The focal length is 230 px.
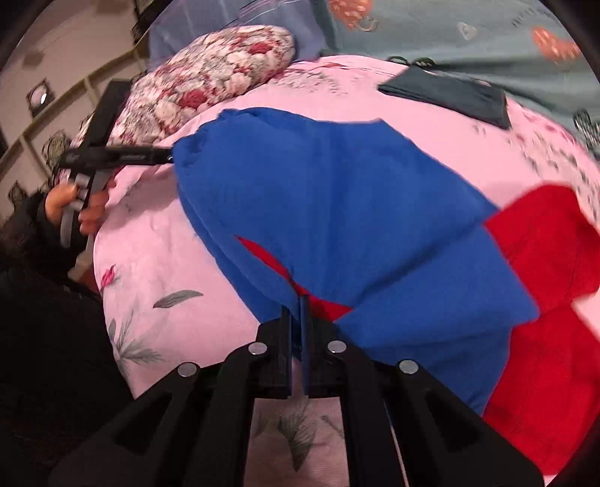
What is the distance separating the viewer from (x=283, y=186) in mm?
173

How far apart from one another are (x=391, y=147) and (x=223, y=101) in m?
0.52

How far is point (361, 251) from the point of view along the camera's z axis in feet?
0.44

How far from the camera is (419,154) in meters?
0.18

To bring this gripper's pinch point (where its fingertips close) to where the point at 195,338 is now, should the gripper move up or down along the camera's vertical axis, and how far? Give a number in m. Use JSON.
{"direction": "down", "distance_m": 0.021}

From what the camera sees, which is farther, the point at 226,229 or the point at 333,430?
the point at 226,229

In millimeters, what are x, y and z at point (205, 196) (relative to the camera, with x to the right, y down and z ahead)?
(-76, -40, 178)

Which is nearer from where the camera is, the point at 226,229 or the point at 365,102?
the point at 226,229

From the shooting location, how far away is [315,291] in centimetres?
12.8

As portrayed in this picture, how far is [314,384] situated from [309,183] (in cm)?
14.0

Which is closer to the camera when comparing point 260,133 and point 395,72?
point 260,133

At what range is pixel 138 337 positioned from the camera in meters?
0.13

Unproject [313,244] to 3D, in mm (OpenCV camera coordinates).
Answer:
(10, 0, 144)

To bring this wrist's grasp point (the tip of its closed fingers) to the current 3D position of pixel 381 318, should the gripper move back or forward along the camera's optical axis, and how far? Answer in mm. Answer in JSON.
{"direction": "back", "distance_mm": 20}

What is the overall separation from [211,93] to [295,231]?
1.768 feet

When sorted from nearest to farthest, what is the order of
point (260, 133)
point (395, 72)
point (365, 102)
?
1. point (260, 133)
2. point (365, 102)
3. point (395, 72)

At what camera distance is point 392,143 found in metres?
0.19

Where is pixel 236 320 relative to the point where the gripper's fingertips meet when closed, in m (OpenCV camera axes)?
(-0.038, 0.009, 0.003)

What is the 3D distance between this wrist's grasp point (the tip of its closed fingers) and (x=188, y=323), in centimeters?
7.4

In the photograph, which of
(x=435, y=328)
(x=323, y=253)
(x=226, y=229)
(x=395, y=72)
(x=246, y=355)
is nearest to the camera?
(x=246, y=355)

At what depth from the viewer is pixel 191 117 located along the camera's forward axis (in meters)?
0.47

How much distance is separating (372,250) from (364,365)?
0.262 feet

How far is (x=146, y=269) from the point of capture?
0.17 metres

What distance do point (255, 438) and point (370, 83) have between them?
578 millimetres

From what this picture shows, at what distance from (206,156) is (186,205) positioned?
54 mm

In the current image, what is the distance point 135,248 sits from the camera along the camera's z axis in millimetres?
193

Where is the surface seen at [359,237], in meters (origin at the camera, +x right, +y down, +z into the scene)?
(0.039, -0.005, 0.140)
